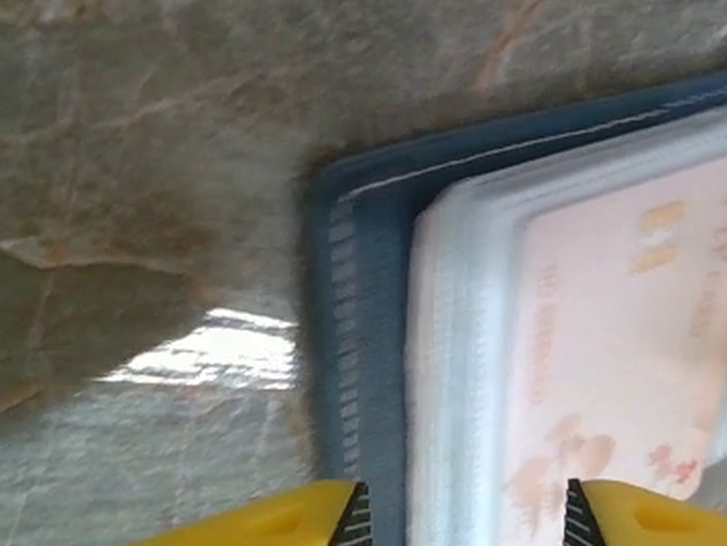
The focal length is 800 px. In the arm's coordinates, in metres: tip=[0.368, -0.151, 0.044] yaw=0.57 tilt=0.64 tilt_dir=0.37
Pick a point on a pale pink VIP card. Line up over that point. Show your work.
Pale pink VIP card: at (636, 274)
Going straight down, the gripper lands at: (338, 368)
Error right in the image ≈ 0.047 m
Error up in the image ≈ 0.003 m
Image right, in the arm's axes = (cos(yaw), sin(yaw)) = (cos(0.57), sin(0.57)) = (0.842, 0.540)
Image up, in the arm's axes = (-sin(yaw), cos(yaw)) = (-0.540, 0.842)
Move = error right × image right + error up × image up = 0.047 × (0.842, 0.540) + 0.003 × (-0.540, 0.842) = (0.038, 0.028) m
Target = tip + move = (0.368, -0.151) + (0.038, 0.028) = (0.406, -0.123) m
Length of the move = √(0.038² + 0.028²) = 0.047 m
Lined up before moving (within 0.02 m)? 0.047 ≥ 0.02, so no
